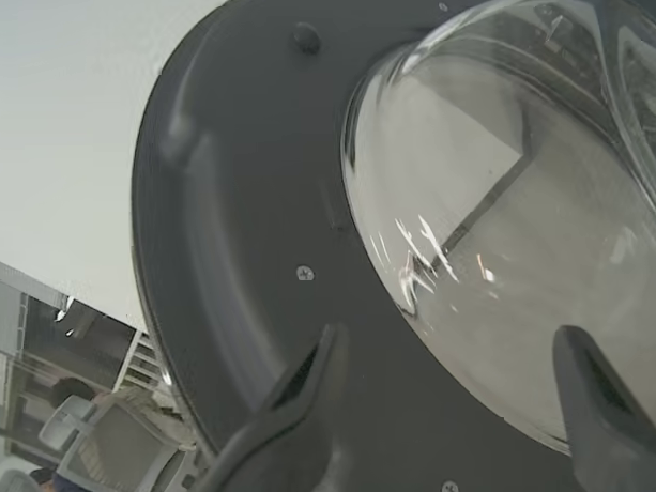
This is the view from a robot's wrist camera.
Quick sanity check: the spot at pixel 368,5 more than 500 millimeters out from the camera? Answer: no
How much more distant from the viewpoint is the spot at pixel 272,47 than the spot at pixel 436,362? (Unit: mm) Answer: approximately 47 millimeters
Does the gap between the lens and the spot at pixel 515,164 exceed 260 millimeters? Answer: no
